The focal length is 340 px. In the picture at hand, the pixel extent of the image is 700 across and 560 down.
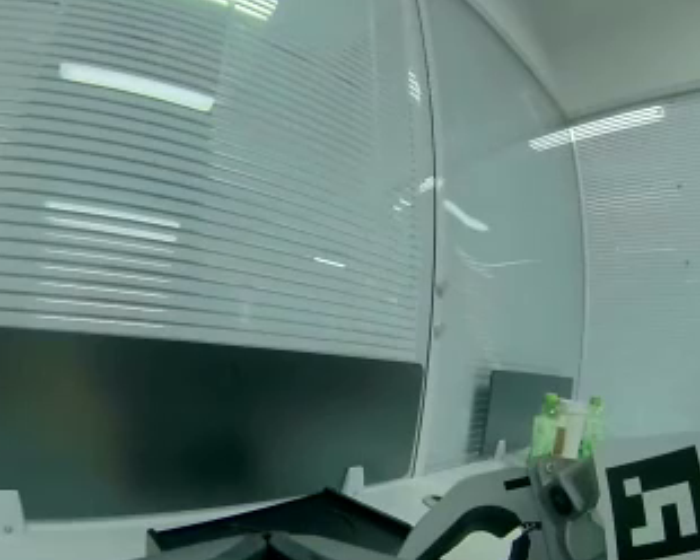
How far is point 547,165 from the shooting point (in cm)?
145.2

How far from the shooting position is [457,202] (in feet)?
2.94

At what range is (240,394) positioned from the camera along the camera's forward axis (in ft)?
1.41

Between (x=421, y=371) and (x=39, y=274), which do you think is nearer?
(x=39, y=274)

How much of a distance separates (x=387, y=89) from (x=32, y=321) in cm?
84.1

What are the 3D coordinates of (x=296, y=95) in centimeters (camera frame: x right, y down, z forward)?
(-8.4, -34.7, 62.6)

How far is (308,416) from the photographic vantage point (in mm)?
498

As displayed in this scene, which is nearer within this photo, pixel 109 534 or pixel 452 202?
pixel 109 534

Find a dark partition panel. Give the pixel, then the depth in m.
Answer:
(165,423), 0.355 m

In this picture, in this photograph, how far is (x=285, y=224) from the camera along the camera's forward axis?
22.33 inches

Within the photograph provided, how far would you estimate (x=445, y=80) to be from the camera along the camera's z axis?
3.192 feet

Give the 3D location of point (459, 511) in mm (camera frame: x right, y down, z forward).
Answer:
(78, 141, 188)

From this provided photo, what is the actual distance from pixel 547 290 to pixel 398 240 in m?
0.85

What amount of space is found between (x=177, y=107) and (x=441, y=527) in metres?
0.61

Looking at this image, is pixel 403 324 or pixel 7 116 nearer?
pixel 7 116

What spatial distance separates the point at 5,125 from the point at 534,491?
67.1 centimetres

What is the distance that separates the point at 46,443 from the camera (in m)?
0.25

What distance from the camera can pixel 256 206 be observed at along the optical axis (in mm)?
536
